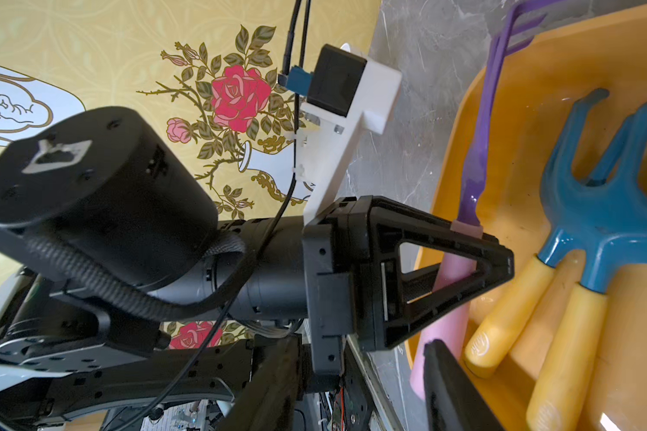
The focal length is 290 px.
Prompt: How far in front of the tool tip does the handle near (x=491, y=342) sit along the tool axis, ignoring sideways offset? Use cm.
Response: 8.7 cm.

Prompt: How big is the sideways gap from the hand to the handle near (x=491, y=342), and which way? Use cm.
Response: 10.2 cm to the right.

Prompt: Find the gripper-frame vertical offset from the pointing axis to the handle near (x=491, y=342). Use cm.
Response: 10.8 cm down.

